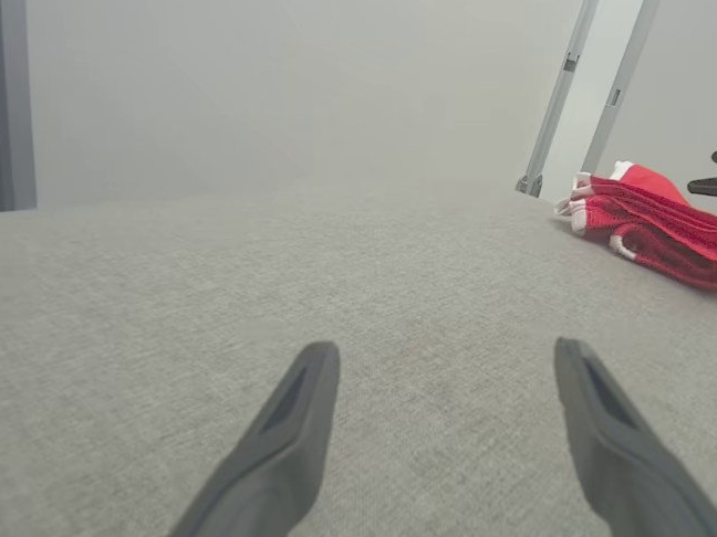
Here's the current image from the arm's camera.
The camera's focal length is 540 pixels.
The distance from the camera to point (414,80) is 80 centimetres.
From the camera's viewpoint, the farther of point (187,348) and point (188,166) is point (188,166).
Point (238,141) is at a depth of 67 centimetres.
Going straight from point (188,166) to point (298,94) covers 16 centimetres.
